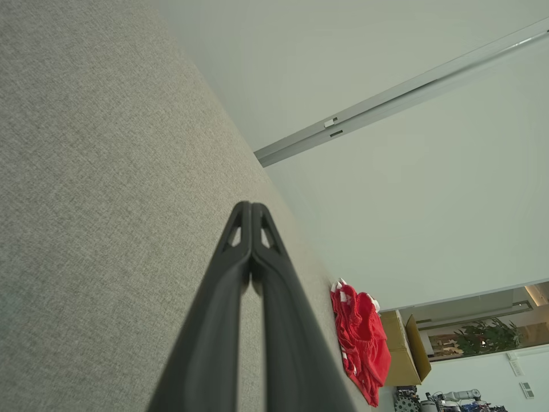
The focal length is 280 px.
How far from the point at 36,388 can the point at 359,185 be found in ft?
2.590

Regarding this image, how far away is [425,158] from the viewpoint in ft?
2.479

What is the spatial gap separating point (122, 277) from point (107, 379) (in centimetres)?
5.3

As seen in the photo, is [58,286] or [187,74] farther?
[187,74]

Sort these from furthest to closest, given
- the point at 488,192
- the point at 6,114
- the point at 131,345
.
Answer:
the point at 488,192 → the point at 131,345 → the point at 6,114

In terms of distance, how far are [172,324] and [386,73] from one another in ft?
2.200

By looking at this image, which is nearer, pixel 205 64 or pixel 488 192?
pixel 205 64

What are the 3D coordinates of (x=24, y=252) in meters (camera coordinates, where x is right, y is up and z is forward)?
(-0.116, -0.022, 0.115)

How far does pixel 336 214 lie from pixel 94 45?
30.36 inches

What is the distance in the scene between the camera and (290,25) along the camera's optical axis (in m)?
0.553

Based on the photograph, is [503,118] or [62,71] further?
[503,118]

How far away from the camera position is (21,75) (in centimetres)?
13.1

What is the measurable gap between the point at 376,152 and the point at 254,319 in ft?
1.999

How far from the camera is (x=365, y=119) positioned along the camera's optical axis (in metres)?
0.700

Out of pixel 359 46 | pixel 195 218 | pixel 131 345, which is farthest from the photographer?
pixel 359 46

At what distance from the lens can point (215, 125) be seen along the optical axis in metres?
0.329

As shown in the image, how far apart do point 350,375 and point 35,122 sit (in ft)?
1.716

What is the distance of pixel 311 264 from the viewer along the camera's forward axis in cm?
49.1

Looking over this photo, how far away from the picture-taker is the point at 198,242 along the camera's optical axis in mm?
227

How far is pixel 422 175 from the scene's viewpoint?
2.582ft

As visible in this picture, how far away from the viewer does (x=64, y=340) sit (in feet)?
0.401

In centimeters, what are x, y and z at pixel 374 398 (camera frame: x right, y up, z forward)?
(18.5, -35.7, 53.8)

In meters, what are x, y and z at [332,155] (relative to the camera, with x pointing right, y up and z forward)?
(0.152, 0.133, 0.755)
